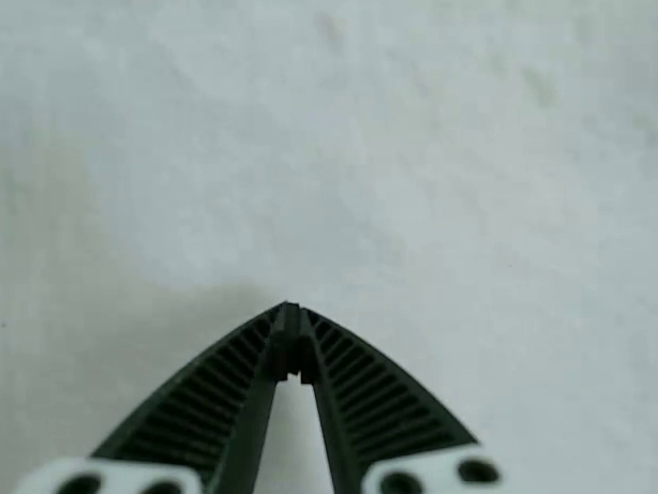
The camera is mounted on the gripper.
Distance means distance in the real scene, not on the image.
1. What's the as-the-crow-flies distance from the spot at pixel [179, 125] to the spot at pixel [264, 253]? Answer in a sentence.
The distance is about 0.049 metres.
2. Straight-line distance, the spot at pixel [657, 443] to the spot at pixel [430, 274]? Tell me briefly.
0.073 metres
3. From the viewpoint of this shot, is the spot at pixel [148, 326] under 0.3 metres away? Write 1 for yes and 0 for no.
1
4. Measure the straight-line distance from the spot at pixel [405, 298] to the spot at pixel [148, 326]. Answer in a sentence.
I get 0.076 metres.
5. How far from the camera would you say the spot at pixel [430, 274] is? Answer in a sentence.
It's 0.139 metres away.
6. Ranking the spot at pixel [657, 443] and the spot at pixel [179, 125] by distance from the camera, which comes out farther? Answer in a sentence.
The spot at pixel [179, 125] is deeper.
7. Depth to the spot at pixel [264, 253], please. Tell me briefly.
Roughly 0.144 metres from the viewpoint.
8. What's the depth to the spot at pixel [405, 298]? Tell me briefly.
Roughly 0.139 metres.
